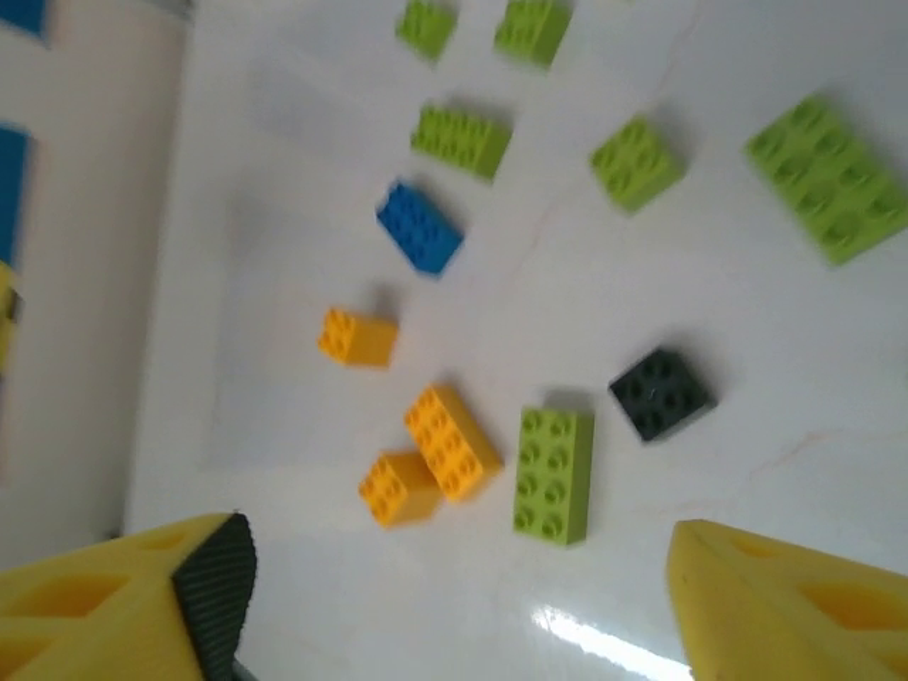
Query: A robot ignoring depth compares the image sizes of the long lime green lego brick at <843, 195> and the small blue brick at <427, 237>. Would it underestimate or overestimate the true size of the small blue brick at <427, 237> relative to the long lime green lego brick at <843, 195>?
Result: underestimate
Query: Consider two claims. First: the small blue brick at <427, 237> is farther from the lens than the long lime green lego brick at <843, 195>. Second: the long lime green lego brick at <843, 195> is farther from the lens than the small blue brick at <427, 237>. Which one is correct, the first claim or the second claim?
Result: the first claim
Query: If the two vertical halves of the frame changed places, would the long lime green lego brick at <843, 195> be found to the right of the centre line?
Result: no
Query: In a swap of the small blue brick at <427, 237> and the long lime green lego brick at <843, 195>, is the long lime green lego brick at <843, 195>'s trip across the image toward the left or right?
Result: left
